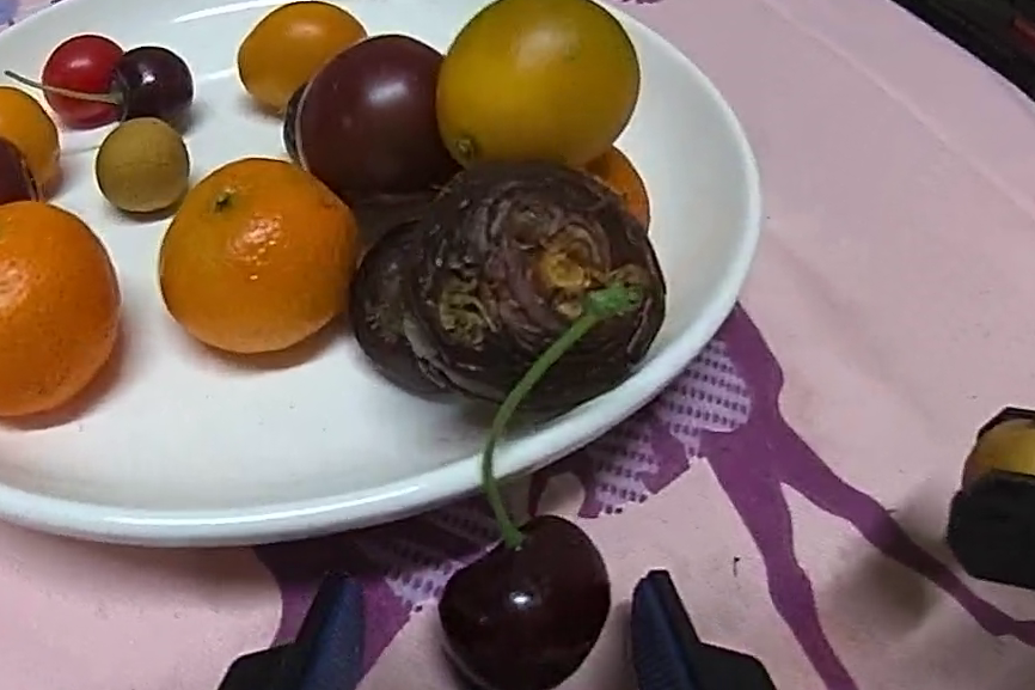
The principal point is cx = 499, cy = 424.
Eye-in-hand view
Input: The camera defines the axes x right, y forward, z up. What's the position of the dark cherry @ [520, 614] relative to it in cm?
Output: [0.4, 10.8, -3.1]
